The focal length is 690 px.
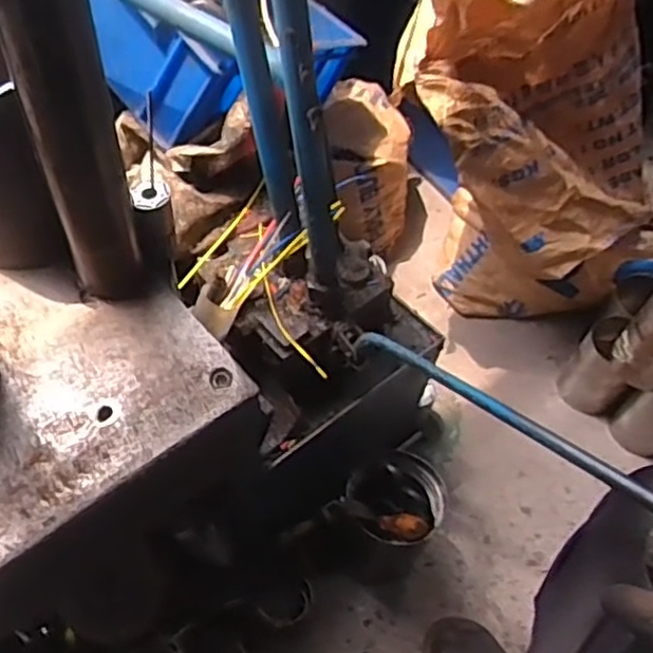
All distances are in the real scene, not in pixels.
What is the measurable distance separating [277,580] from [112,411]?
0.409 metres

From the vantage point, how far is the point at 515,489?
3.321 feet

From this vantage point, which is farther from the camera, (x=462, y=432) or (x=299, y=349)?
(x=462, y=432)

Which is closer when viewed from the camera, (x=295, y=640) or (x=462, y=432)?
(x=295, y=640)

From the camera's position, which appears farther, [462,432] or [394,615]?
[462,432]

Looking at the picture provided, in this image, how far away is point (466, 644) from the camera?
836 millimetres

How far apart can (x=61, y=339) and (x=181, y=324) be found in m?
0.109

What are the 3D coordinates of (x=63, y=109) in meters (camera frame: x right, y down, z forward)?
(-0.186, -0.152, 0.476)

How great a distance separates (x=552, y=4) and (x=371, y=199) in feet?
1.144

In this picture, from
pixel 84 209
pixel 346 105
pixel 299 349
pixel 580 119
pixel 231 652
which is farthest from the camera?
pixel 346 105

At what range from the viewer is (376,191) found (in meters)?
1.159

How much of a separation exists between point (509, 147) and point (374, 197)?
285 millimetres

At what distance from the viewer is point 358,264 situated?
78.5 cm

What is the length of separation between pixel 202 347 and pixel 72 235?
14.7cm

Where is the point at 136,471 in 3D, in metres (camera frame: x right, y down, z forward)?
(-0.153, 0.117, 0.527)

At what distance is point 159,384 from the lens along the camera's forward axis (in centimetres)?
57.7

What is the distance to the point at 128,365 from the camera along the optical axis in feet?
1.918

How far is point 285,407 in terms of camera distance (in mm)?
753

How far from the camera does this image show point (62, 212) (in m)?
0.547

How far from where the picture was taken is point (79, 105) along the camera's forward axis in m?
0.479

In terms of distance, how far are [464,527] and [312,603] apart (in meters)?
0.249

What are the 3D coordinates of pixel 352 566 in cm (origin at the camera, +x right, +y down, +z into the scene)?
(3.3, 33.1, 92.9)

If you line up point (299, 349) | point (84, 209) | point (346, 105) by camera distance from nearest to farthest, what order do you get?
point (84, 209), point (299, 349), point (346, 105)
